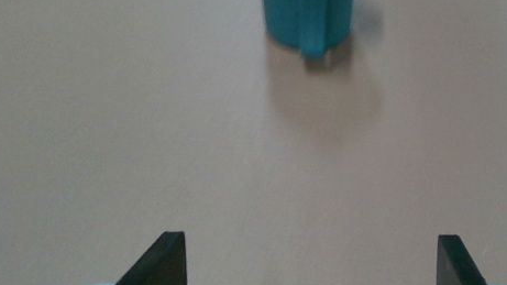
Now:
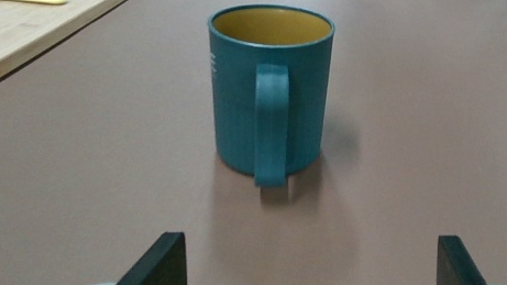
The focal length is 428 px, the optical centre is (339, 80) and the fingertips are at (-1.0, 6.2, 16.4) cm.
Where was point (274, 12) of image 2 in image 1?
out of view
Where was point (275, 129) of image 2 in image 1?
[315, 13]
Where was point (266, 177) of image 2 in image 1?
[309, 49]
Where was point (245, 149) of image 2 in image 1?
[291, 28]
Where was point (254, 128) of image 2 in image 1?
[298, 13]
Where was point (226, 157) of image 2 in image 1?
[274, 34]
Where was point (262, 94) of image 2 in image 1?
out of view
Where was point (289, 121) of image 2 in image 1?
[326, 6]
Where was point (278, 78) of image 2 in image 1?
out of view
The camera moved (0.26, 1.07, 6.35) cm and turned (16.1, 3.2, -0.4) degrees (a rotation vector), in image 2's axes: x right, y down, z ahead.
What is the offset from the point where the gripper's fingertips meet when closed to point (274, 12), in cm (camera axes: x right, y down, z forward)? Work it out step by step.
In image 1: out of view, so can't triangulate
Estimated depth ≈ 31.1 cm
Right of the camera = (x - centre x) * depth / focal length = (274 - 339) * 31.1 / 428 = -4.7 cm
Down from the camera = (y - centre y) * depth / focal length = (12 - 80) * 31.1 / 428 = -4.9 cm
Offset = (right, down, depth) - fingertips = (-4.7, -4.9, 31.1) - (-1.0, 6.2, 16.4) = (-3.7, -11.1, 14.7) cm
Between the fingers? no
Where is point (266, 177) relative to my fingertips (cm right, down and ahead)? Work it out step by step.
In image 1: (309, 49)
Lens distortion: small
With the camera's turn undone = (309, 49) rotated by (-16.1, -3.2, 0.4) degrees = (284, 171)
Parallax in x = 284 - 266 = 18 px
Pixels from centre = 284 - 339 = -55 px
Depth = (focal length * move right - pixels from centre * move ahead) / parallax = (428 * 0.26 - (-55) * 6.35) / 18 = (111.28 - (-349.25)) / 18 = 460.53 / 18 = 25.6 cm
Right of the camera = (x - centre x) * depth / focal length = (266 - 339) * 25.6 / 428 = -4.4 cm
Down from the camera = (y - centre y) * depth / focal length = (177 - 80) * 25.6 / 428 = 5.8 cm
Offset = (right, down, depth) - fingertips = (-4.4, 5.8, 25.6) - (-1.0, 6.2, 16.4) = (-3.4, -0.4, 9.2) cm
Between the fingers? no
